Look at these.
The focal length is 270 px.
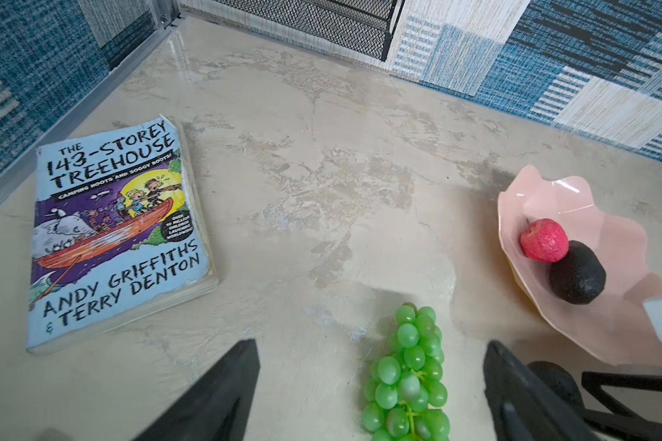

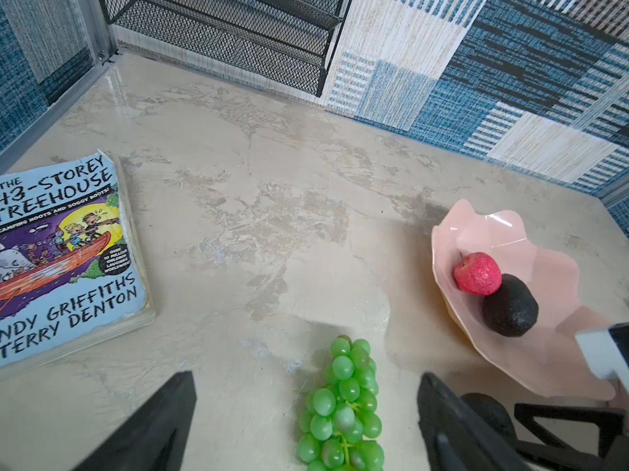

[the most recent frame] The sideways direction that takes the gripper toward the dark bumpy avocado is right.
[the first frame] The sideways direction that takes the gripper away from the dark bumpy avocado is left.
